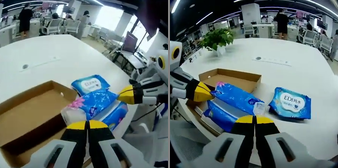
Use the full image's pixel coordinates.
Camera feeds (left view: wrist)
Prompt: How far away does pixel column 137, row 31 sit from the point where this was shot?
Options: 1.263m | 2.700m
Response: 2.700m

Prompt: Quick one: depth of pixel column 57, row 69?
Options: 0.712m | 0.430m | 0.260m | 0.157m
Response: 0.430m

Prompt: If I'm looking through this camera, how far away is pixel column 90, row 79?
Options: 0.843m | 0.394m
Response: 0.394m

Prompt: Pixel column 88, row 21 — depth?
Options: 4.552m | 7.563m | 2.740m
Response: 2.740m

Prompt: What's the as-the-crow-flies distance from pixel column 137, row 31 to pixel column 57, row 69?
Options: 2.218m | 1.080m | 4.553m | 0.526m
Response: 4.553m

